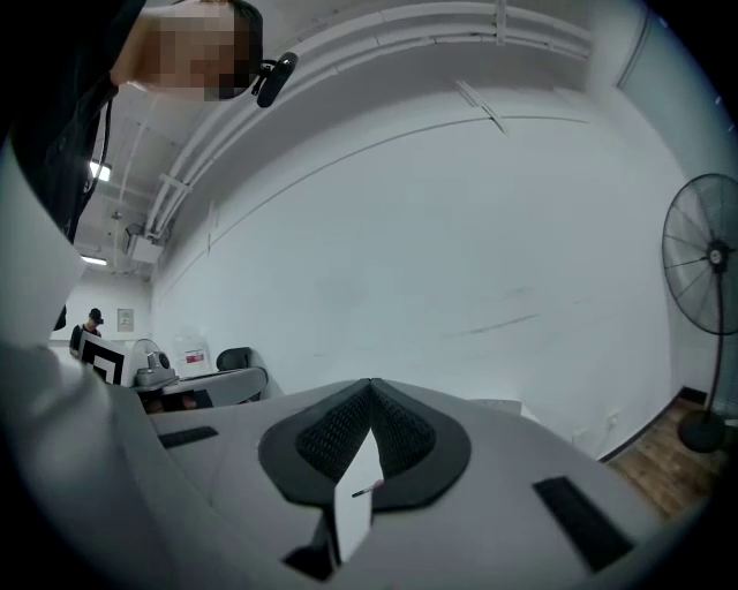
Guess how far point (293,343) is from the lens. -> 0.89 m
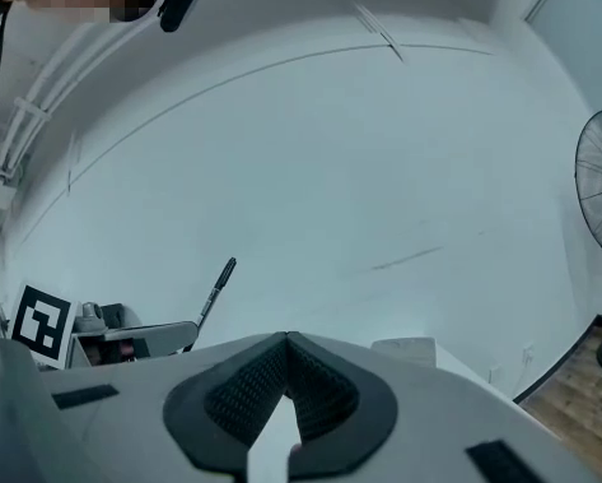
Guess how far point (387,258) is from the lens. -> 0.70 m
